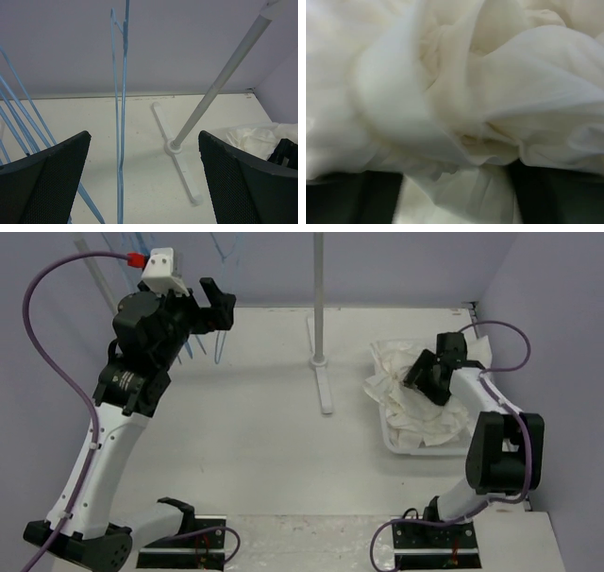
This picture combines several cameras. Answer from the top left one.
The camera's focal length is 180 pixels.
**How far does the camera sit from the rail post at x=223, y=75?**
Around 0.341 meters.

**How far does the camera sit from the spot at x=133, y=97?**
Around 0.722 meters.

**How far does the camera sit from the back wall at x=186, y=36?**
Around 0.584 meters.

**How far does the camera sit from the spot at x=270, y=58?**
Around 0.775 meters.

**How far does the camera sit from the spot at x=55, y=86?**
Around 0.637 meters.

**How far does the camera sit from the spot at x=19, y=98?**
Around 0.611 meters.

